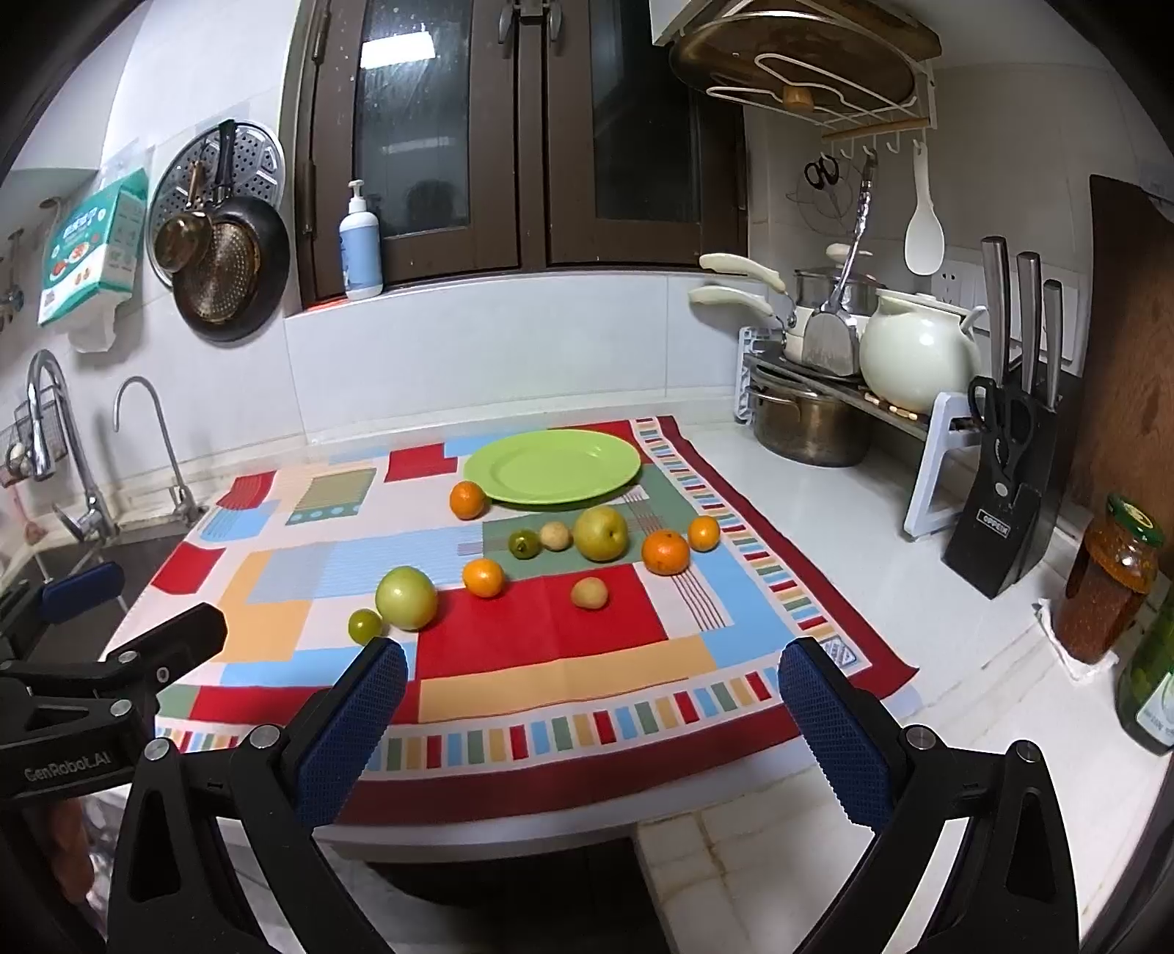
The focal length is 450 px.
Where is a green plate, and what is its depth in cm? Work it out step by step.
Location: (540, 468)
Endpoints: (464, 476), (638, 457)
Apparent size = √((638 - 464)² + (476 - 457)²) = 175 px
Real size ≈ 21.9 cm
Distance = focal length × real size / apparent size = 450 × 21.9 / 175 = 56.3 cm
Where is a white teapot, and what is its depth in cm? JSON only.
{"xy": [919, 349], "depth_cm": 35.6}
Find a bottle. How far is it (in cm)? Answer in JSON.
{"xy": [360, 227], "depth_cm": 49.1}
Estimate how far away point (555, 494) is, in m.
0.512
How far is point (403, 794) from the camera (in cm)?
20.7
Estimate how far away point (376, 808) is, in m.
0.196
